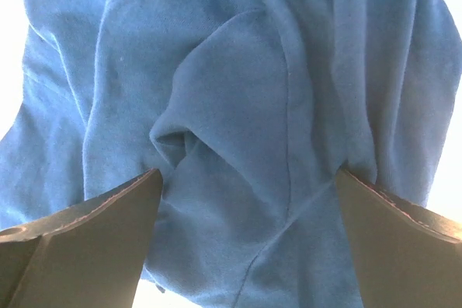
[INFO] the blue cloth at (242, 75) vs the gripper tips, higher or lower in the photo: higher
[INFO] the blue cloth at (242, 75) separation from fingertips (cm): 5.2
